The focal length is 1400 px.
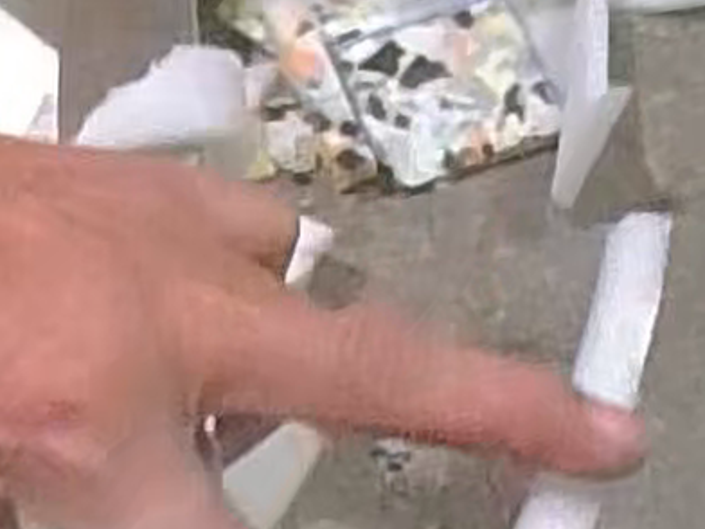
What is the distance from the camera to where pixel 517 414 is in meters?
0.25

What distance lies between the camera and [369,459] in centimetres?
57.2

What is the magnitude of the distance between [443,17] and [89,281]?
0.46 metres

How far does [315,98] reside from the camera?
0.64 metres

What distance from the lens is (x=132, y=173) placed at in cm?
28.0

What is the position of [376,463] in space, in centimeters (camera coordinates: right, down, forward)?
(1.0, 7.9, 57.1)

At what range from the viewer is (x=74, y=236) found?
0.833 feet

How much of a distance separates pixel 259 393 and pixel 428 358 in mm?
29

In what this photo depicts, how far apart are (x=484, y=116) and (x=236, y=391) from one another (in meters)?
0.44

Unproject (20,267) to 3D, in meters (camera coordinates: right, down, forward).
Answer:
(-0.055, 0.000, 0.244)

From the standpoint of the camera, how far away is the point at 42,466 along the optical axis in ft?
0.76

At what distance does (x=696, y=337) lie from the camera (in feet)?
1.97

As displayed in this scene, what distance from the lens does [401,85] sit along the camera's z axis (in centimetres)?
66.5

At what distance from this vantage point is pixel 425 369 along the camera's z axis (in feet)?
0.81

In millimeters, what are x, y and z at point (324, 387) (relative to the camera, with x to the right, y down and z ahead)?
(-4, 21, 244)
